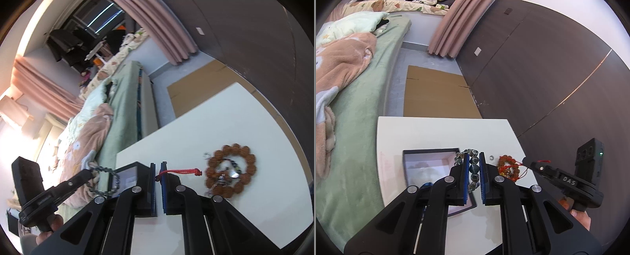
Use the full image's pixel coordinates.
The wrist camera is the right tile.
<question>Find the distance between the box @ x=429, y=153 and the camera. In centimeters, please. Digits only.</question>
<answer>19.7</answer>
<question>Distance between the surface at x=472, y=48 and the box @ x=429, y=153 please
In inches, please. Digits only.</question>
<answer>58.3</answer>
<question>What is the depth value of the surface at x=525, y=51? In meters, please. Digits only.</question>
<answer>0.745</answer>
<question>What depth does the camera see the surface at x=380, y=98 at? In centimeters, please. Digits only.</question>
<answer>27.2</answer>
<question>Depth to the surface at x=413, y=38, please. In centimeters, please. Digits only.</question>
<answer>111.7</answer>
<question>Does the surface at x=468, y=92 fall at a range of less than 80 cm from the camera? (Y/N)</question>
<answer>N</answer>
